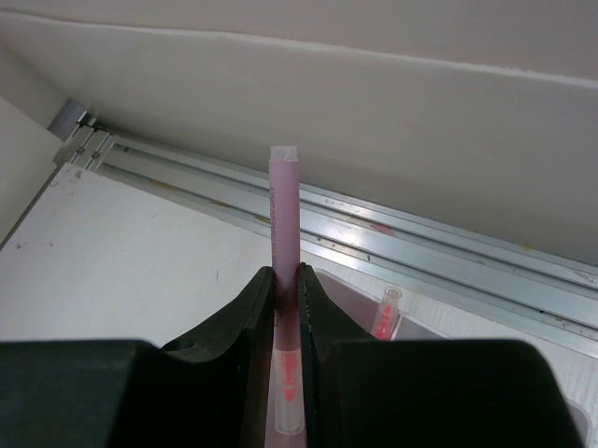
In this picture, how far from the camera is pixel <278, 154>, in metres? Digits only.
0.131

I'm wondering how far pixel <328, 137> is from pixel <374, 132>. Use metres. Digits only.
0.044

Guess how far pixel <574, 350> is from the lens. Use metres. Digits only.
0.248

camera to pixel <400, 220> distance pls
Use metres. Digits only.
0.338

